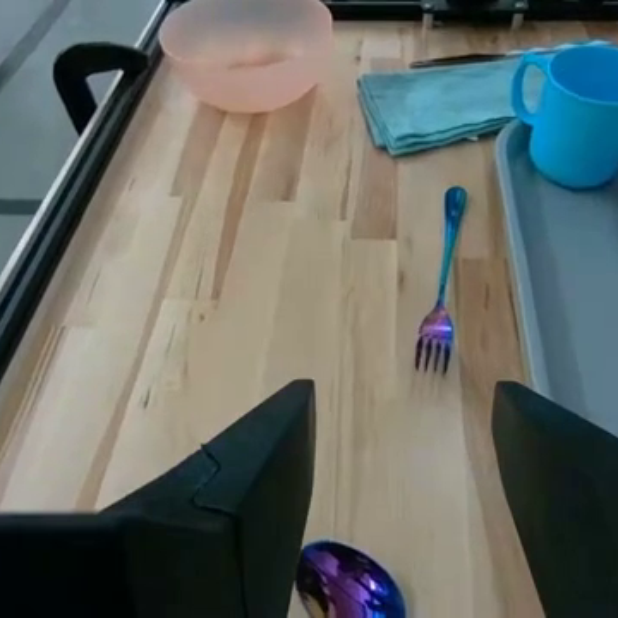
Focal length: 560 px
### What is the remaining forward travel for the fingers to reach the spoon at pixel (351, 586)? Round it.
Around 5 inches forward.

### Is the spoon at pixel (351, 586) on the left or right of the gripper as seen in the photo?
Confirmed: left.

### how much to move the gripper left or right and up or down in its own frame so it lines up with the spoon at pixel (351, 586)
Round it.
Shift 1 inch left and 7 inches down.

